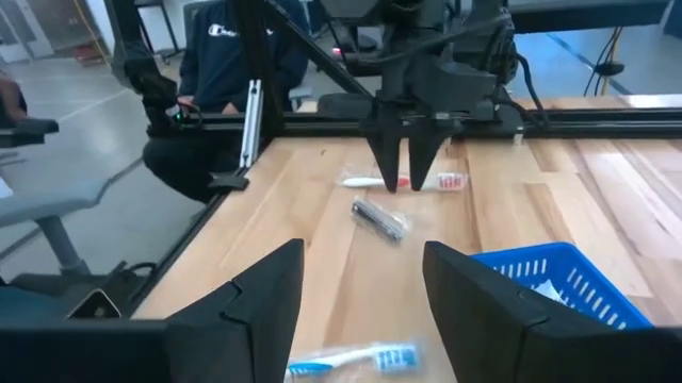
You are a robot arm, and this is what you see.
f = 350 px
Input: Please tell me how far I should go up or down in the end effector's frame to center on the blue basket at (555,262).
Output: 9.4 centimeters down
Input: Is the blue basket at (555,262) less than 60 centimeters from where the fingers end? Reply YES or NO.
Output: YES
